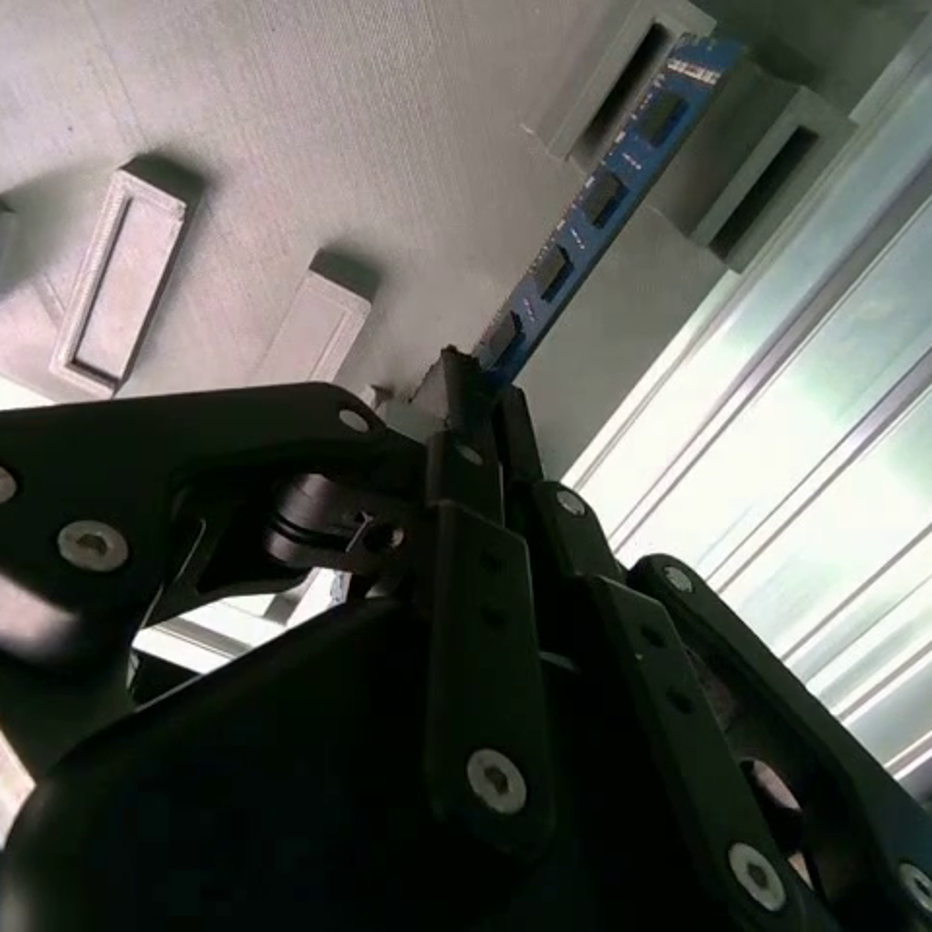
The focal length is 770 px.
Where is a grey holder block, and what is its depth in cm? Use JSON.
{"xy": [152, 195], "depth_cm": 17.1}
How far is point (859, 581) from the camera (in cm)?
24.6
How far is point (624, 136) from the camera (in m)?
0.141
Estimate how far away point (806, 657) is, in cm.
26.4
